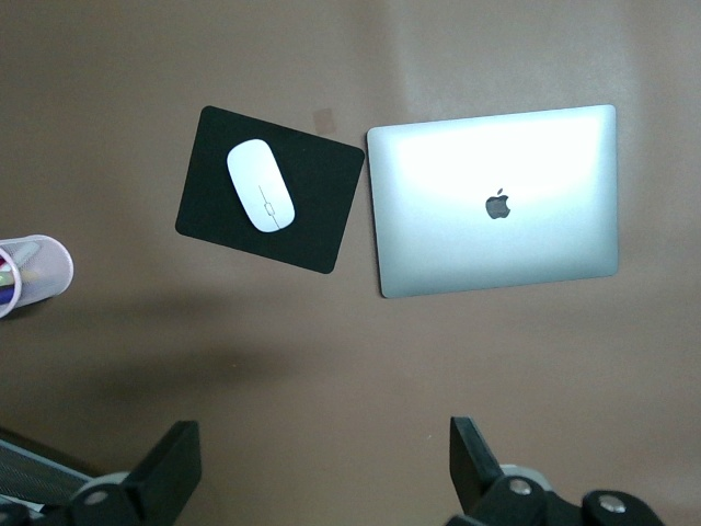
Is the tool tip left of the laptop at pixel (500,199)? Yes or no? yes
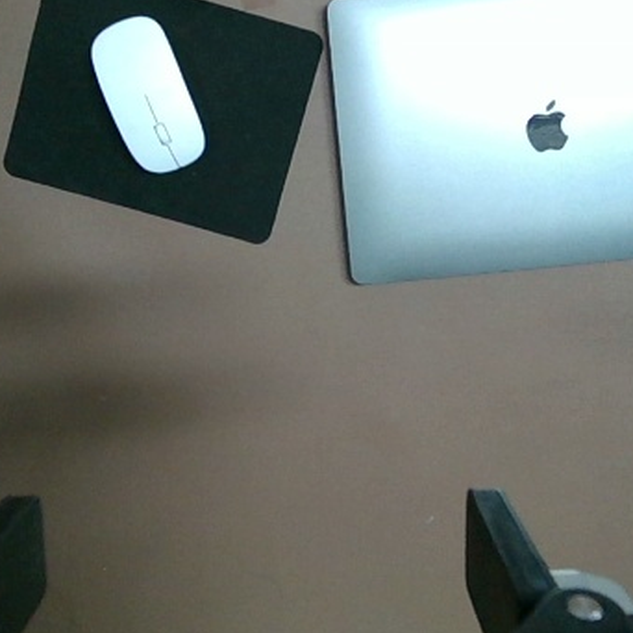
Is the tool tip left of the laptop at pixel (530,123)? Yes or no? yes
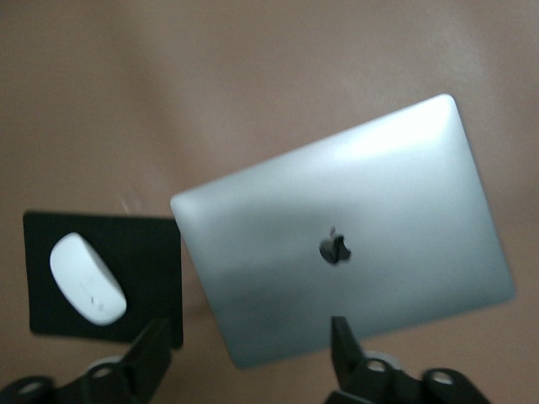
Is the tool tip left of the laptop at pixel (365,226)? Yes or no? yes
